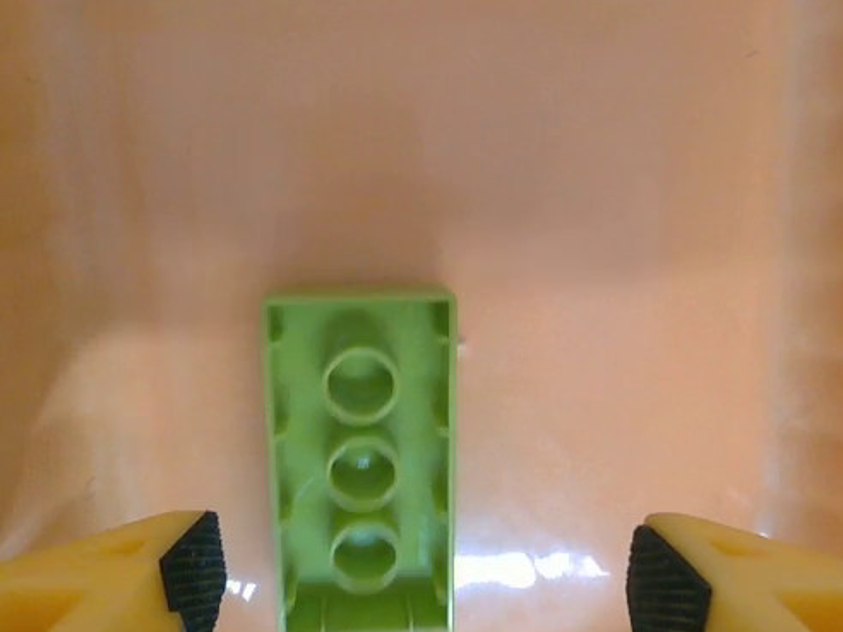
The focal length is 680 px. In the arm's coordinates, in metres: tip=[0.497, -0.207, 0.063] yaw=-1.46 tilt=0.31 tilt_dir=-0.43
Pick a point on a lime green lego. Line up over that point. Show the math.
Lime green lego: pixel (362, 465)
Going straight down, the gripper lands at: (402, 463)
Offset right in the image ≈ -0.007 m
Offset up in the image ≈ 0.000 m
Image right, in the arm's axes = (cos(yaw), sin(yaw)) = (cos(-1.46), sin(-1.46)) = (0.111, -0.994)
Image up, in the arm's axes = (-sin(yaw), cos(yaw)) = (0.994, 0.111)
Move = offset right * image right + offset up * image up = -0.007 * (0.111, -0.994) + 0.000 * (0.994, 0.111) = (-0.001, 0.007) m
Target = tip + move = (0.497, -0.207) + (-0.001, 0.007) = (0.496, -0.200) m
Distance to move = sqrt((-0.001)^2 + 0.007^2) = 0.007 m
Lined up to begin with (within 0.02 m)? 0.007 < 0.02, so yes
